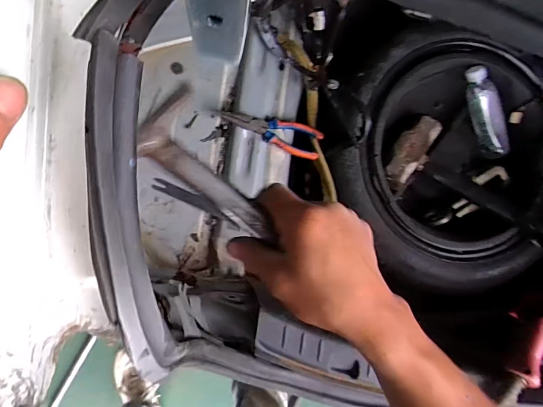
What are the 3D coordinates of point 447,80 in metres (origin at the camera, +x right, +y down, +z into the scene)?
(0.383, -0.267, 0.861)

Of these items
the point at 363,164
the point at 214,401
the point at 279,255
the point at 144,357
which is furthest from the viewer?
the point at 214,401

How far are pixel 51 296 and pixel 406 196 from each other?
815 mm

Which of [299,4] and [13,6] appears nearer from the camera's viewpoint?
[13,6]

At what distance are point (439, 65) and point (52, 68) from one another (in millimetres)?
794

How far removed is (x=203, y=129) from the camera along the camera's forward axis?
730 mm

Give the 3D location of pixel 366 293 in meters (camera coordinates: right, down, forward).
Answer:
(0.065, 0.061, 0.270)

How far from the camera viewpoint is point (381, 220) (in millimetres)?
750

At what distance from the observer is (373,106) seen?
781 mm

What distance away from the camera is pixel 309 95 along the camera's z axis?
770mm

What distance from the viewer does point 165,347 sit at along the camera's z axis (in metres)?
0.253

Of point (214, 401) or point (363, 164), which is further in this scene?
point (214, 401)

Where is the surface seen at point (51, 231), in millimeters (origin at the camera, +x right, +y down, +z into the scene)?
(-118, 15, 212)

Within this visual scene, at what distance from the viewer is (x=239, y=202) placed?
0.306 m

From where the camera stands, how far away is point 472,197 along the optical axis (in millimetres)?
864

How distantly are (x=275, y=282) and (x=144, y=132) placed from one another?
142 millimetres

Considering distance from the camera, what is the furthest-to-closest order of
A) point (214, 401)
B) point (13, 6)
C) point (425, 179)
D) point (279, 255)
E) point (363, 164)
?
point (214, 401) > point (425, 179) > point (363, 164) > point (279, 255) > point (13, 6)

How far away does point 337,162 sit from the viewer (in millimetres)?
748

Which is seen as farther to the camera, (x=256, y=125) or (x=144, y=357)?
(x=256, y=125)

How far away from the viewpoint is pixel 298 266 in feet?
0.893

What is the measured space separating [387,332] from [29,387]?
0.217 meters

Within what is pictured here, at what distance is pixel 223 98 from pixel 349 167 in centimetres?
26.9

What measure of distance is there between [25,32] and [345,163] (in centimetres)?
61.6
